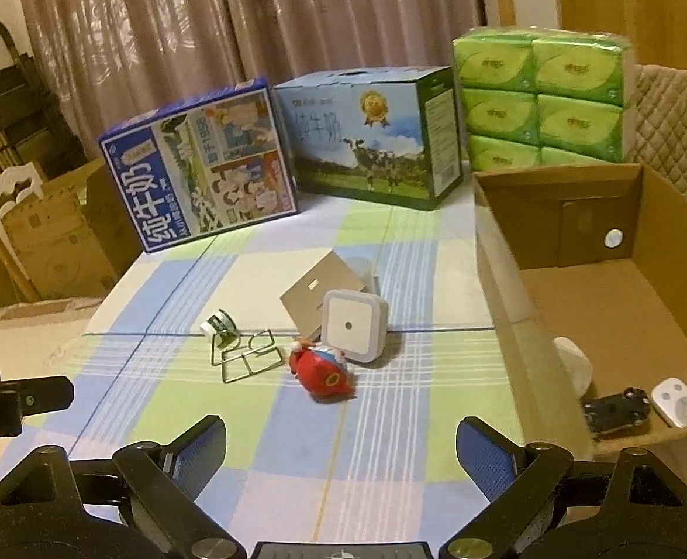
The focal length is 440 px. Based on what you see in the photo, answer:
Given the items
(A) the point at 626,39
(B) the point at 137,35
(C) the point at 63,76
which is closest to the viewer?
(A) the point at 626,39

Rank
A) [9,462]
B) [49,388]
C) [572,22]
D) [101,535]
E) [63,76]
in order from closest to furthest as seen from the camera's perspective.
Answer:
[101,535] → [49,388] → [9,462] → [572,22] → [63,76]

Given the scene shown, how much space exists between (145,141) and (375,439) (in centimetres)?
53.9

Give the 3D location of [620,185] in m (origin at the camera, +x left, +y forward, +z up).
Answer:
(-0.303, 0.405, 0.110)

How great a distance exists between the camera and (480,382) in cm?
37.0

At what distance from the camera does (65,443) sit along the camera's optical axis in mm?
385

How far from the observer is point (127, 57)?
4.824ft

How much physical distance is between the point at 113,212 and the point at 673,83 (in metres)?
1.480

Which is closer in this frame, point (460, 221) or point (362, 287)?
point (362, 287)

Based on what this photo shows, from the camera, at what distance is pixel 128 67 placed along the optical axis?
1501mm

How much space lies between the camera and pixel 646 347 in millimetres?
351

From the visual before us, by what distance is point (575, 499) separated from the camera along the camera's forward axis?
7.6cm

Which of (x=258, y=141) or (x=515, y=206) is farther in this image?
(x=258, y=141)

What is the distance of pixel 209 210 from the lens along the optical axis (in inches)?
26.89

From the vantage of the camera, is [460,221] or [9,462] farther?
[460,221]

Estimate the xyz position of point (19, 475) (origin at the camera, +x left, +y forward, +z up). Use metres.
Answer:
(0.065, 0.062, -0.037)

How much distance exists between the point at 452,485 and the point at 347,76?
22.82 inches

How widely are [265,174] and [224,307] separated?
23.8cm

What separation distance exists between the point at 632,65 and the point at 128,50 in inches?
68.30

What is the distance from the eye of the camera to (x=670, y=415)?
0.270 meters

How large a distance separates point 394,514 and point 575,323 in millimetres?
264

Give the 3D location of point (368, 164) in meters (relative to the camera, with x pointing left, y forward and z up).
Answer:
(-0.037, 0.656, 0.178)

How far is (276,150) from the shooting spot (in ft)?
2.117
